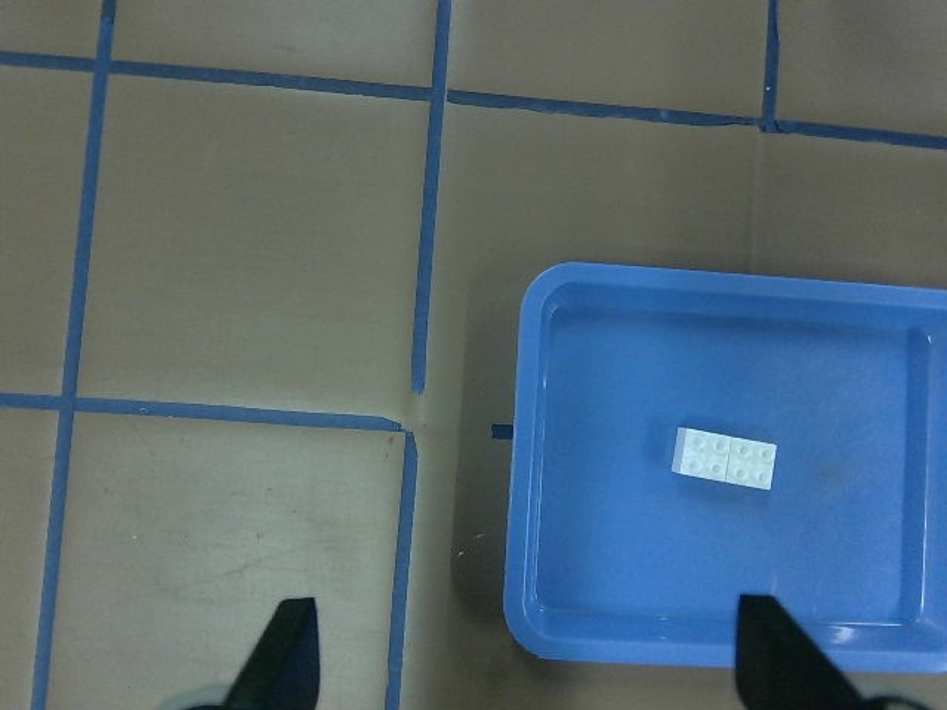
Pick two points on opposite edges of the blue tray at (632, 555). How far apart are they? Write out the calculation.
True size ≈ 26.3 cm
Endpoints: (723, 664), (743, 275)
Apparent size = √((743 − 723)² + (664 − 275)²) = 390 px
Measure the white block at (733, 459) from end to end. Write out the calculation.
True size ≈ 6.9 cm
Endpoints: (675, 449), (773, 467)
Apparent size = √((773 − 675)² + (467 − 449)²) = 100 px
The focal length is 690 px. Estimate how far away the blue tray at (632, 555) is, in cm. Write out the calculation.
Distance from the camera = focal length × true size / apparent size = 690 × 26.3 / 390 = 46.5 cm
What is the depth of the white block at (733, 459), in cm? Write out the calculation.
Distance from the camera = focal length × true size / apparent size = 690 × 6.9 / 100 = 47.6 cm
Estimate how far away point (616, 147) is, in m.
0.506
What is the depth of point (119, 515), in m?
0.477
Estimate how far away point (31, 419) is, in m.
0.477
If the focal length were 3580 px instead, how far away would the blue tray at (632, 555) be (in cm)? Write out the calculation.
Distance from the camera = focal length × true size / apparent size = 3580 × 26.3 / 390 = 241.4 cm
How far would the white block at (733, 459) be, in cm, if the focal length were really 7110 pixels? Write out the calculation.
Distance from the camera = focal length × true size / apparent size = 7110 × 6.9 / 100 = 490.6 cm
